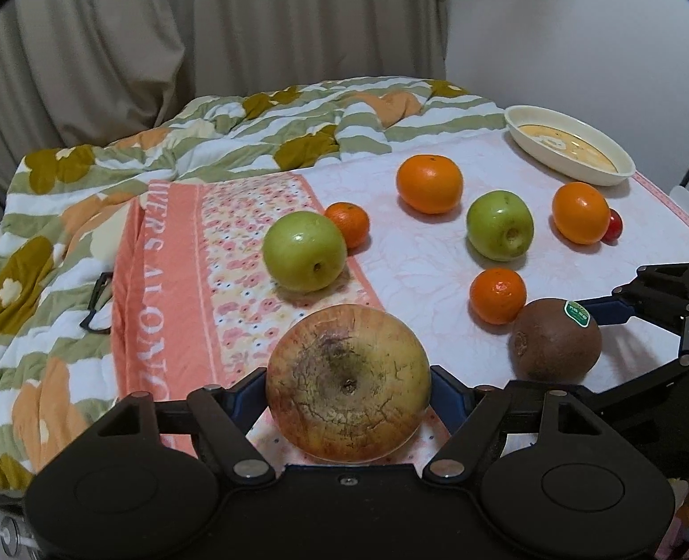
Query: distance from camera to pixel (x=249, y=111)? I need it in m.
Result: 0.972 meters.
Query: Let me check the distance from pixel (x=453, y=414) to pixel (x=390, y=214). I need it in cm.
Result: 20.2 centimeters.
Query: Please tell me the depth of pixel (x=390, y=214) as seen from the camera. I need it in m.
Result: 0.283 meters.
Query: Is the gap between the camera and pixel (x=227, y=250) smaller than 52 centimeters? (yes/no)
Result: Yes.
